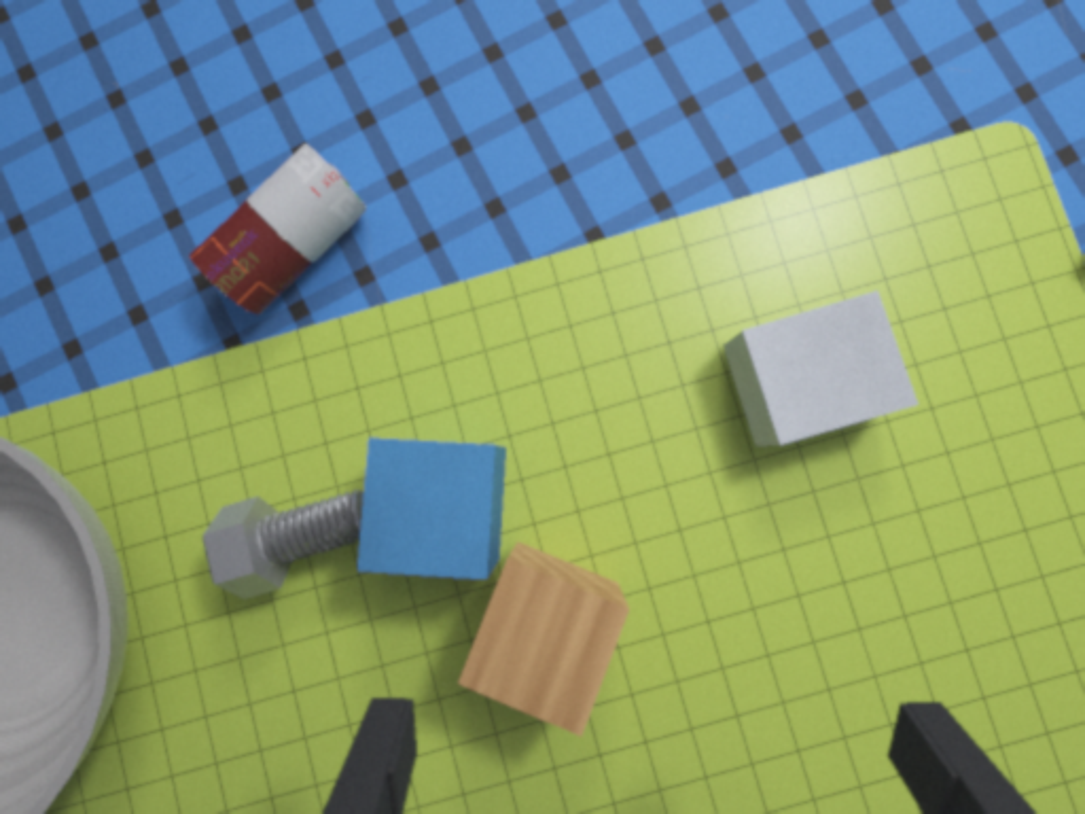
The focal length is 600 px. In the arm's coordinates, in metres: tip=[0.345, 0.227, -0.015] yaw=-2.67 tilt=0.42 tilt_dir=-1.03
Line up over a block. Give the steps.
Block: pixel (433, 507)
Where the gripper would land: (616, 615)
Error right in the picture: about -0.052 m
Error up in the picture: about 0.036 m
Picture right, in the arm's axes = (cos(yaw), sin(yaw)) = (cos(-2.67), sin(-2.67)) = (-0.891, -0.454)
Picture up, in the arm's axes = (-sin(yaw), cos(yaw)) = (0.454, -0.891)
Move = error right * picture right + error up * picture up = -0.052 * (-0.891, -0.454) + 0.036 * (0.454, -0.891) = (0.063, -0.008) m
New position = tip + move = (0.345, 0.227) + (0.063, -0.008) = (0.408, 0.219) m
Length of the move = sqrt(0.063^2 + (-0.008)^2) = 0.064 m
Lined up before the move (within 0.02 m)? 0.064 >= 0.02, so no
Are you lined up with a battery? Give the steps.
Battery: pixel (278, 232)
Where the gripper would land: (616, 615)
Error right in the picture: about -0.103 m
Error up in the picture: about 0.117 m
Picture right, in the arm's axes = (cos(yaw), sin(yaw)) = (cos(-2.67), sin(-2.67)) = (-0.891, -0.454)
Picture up, in the arm's axes = (-sin(yaw), cos(yaw)) = (0.454, -0.891)
Move = error right * picture right + error up * picture up = -0.103 * (-0.891, -0.454) + 0.117 * (0.454, -0.891) = (0.145, -0.057) m
New position = tip + move = (0.345, 0.227) + (0.145, -0.057) = (0.490, 0.170) m
Length of the move = sqrt(0.145^2 + (-0.057)^2) = 0.156 m
Lined up (within 0.02 m)? 0.156 >= 0.02, so no
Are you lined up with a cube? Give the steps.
Cube: pixel (547, 639)
Where the gripper would land: (616, 615)
Error right in the picture: about -0.021 m
Error up in the picture: about 0.002 m
Picture right, in the arm's axes = (cos(yaw), sin(yaw)) = (cos(-2.67), sin(-2.67)) = (-0.891, -0.454)
Picture up, in the arm's axes = (-sin(yaw), cos(yaw)) = (0.454, -0.891)
Move = error right * picture right + error up * picture up = -0.021 * (-0.891, -0.454) + 0.002 * (0.454, -0.891) = (0.020, 0.008) m
New position = tip + move = (0.345, 0.227) + (0.020, 0.008) = (0.365, 0.235) m
Length of the move = sqrt(0.020^2 + 0.008^2) = 0.022 m
Lined up (within 0.02 m)? 0.022 >= 0.02, so no
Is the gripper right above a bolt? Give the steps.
Bolt: pixel (276, 539)
Where the gripper would land: (616, 615)
Error right in the picture: about -0.102 m
Error up in the picture: about 0.025 m
Picture right, in the arm's axes = (cos(yaw), sin(yaw)) = (cos(-2.67), sin(-2.67)) = (-0.891, -0.454)
Picture up, in the arm's axes = (-sin(yaw), cos(yaw)) = (0.454, -0.891)
Move = error right * picture right + error up * picture up = -0.102 * (-0.891, -0.454) + 0.025 * (0.454, -0.891) = (0.102, 0.024) m
New position = tip + move = (0.345, 0.227) + (0.102, 0.024) = (0.447, 0.251) m
Length of the move = sqrt(0.102^2 + 0.024^2) = 0.105 m
Lined up (within 0.02 m)? 0.105 >= 0.02, so no
